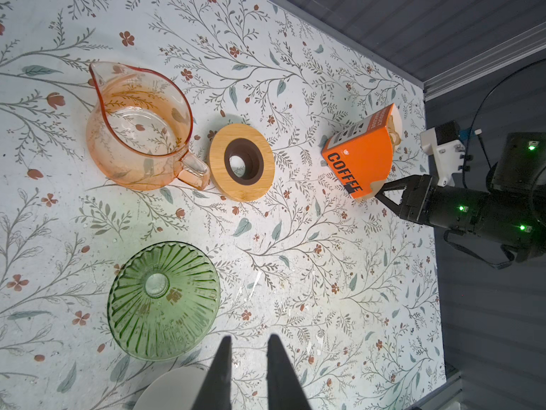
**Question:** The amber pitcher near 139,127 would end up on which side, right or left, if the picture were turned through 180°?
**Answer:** right

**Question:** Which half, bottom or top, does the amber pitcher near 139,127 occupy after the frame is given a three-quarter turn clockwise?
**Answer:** bottom

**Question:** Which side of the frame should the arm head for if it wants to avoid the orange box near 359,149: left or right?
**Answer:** left

